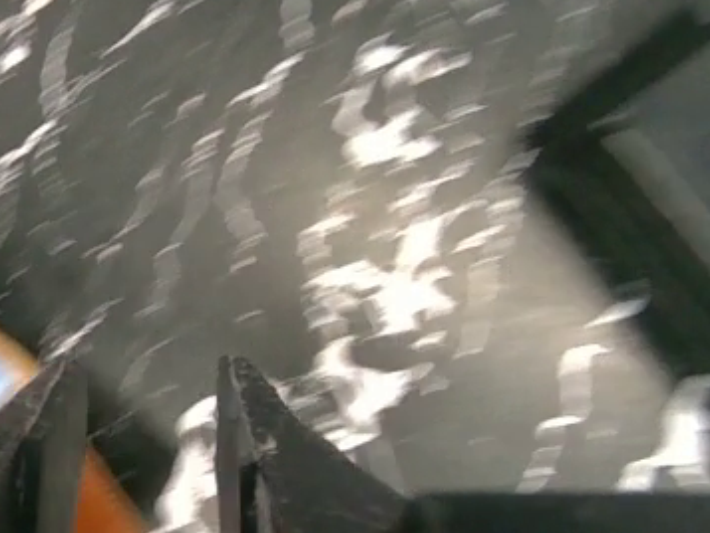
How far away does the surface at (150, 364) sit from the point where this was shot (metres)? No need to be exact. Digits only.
0.29
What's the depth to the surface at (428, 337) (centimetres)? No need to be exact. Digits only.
30
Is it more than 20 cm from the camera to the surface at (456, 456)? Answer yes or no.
yes
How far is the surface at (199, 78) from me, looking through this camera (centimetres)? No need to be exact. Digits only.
30
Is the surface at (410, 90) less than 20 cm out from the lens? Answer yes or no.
no
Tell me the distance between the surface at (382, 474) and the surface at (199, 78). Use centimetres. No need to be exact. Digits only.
15
